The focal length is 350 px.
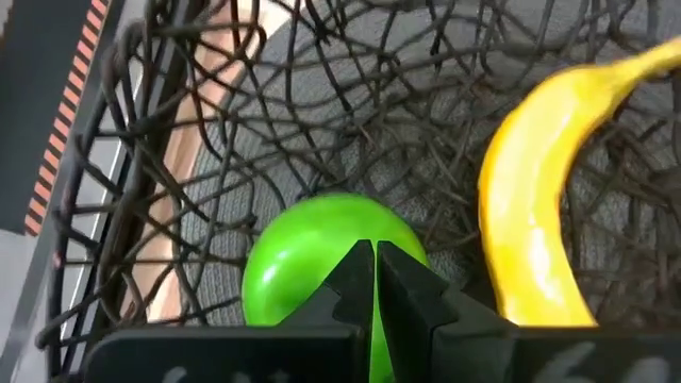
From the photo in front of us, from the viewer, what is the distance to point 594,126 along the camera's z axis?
14.3 cm

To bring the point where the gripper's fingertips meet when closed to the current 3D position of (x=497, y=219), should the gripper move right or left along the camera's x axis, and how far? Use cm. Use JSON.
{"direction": "right", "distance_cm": 5.6}

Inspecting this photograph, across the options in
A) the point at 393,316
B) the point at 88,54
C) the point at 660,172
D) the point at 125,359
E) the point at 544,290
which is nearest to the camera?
the point at 125,359

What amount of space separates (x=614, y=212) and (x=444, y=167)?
3.44 inches

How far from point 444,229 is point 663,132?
0.388ft

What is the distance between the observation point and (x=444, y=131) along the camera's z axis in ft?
0.639

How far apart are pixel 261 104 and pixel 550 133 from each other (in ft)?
0.453

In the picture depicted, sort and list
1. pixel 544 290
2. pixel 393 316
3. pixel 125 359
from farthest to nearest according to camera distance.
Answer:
pixel 544 290 → pixel 393 316 → pixel 125 359

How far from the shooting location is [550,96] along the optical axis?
0.480 ft

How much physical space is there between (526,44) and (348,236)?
5.51 inches

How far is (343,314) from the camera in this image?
61 mm

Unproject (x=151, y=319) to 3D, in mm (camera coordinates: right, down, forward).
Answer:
(-120, 78, 213)

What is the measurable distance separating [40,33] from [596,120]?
1937 mm

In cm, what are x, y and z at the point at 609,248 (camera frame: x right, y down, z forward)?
(13.3, 2.7, 17.1)

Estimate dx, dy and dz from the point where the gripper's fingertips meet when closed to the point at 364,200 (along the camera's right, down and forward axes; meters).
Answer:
(-0.001, -0.017, 0.034)

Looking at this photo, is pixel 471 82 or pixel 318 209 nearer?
pixel 318 209

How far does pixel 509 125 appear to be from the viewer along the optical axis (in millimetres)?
153

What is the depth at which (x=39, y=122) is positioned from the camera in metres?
1.317

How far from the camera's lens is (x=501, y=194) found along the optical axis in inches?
5.78

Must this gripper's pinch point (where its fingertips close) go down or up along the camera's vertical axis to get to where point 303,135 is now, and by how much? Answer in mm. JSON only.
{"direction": "up", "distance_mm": 53}

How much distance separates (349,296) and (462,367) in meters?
0.026

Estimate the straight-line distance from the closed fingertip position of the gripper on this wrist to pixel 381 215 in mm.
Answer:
29

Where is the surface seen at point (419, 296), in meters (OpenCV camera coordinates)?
(0.015, 0.020, 0.068)

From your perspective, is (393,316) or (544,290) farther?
(544,290)

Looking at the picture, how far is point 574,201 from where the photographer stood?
6.97 inches

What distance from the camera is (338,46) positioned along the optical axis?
7.47 inches
